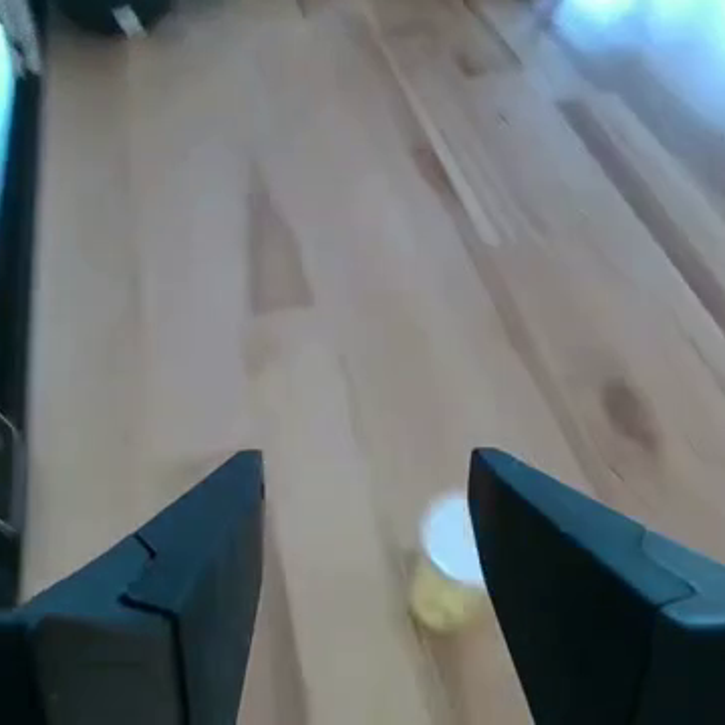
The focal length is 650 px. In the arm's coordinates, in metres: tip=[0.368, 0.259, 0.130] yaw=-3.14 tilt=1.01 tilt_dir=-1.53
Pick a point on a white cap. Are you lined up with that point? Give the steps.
White cap: pixel (448, 540)
Where the gripper would land if lowered vertically: (371, 664)
Error right in the image ≈ 0.022 m
Error up in the image ≈ 0.019 m
Image right, in the arm's axes = (cos(yaw), sin(yaw)) = (cos(-3.14), sin(-3.14)) = (-1.000, -0.002)
Image up, in the arm's axes = (-sin(yaw), cos(yaw)) = (0.002, -1.000)
Move = error right × image right + error up × image up = 0.022 × (-1.000, -0.002) + 0.019 × (0.002, -1.000) = (-0.022, -0.019) m
New position = tip + move = (0.368, 0.259) + (-0.022, -0.019) = (0.346, 0.240) m
Distance to move = √((-0.022)² + (-0.019)²) = 0.029 m
Lined up (within 0.02 m)? 0.029 ≥ 0.02, so no
